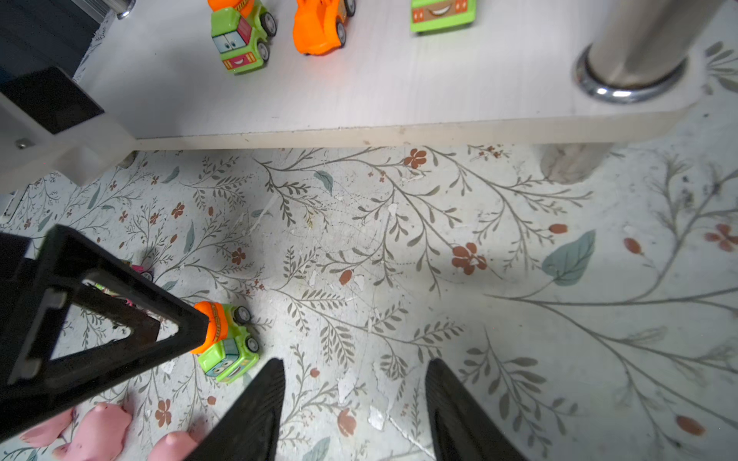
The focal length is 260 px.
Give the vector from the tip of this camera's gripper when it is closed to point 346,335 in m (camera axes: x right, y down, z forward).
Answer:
(-0.005, 0.017, 0.074)

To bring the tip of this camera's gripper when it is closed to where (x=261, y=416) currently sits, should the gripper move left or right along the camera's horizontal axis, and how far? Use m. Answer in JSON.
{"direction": "left", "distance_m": 0.025}

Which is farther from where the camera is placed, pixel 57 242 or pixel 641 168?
pixel 641 168

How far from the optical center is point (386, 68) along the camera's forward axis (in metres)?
0.137

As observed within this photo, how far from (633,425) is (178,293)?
306mm

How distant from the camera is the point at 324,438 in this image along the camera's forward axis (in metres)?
0.154

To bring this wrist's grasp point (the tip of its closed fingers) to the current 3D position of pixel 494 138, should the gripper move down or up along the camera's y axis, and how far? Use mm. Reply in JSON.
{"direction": "up", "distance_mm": 86}

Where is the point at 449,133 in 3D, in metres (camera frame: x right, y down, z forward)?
(0.043, -0.039, 0.119)

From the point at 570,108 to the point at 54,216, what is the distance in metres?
0.577

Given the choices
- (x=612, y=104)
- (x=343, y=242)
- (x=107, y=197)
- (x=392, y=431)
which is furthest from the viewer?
(x=107, y=197)

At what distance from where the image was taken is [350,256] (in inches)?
7.24

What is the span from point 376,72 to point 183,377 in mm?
249

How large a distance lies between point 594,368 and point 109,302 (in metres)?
0.267

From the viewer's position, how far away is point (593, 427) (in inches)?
4.55

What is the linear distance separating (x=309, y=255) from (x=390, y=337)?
80mm

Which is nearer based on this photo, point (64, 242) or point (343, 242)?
point (64, 242)

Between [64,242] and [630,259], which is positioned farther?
[630,259]

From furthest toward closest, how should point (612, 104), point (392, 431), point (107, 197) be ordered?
point (107, 197), point (392, 431), point (612, 104)

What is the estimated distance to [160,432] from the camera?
196 mm

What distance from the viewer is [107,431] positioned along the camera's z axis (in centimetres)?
19.5

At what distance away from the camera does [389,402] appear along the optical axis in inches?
5.81

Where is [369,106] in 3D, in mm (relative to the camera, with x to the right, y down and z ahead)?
(7, -57, 133)

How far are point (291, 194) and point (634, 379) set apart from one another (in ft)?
0.743

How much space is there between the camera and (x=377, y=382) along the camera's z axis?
15.3 centimetres

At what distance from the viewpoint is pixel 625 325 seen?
12.2cm

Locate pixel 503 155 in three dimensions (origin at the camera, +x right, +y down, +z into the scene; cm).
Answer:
(9.5, -4.2, 16.6)

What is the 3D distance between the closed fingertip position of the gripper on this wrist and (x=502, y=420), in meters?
0.090
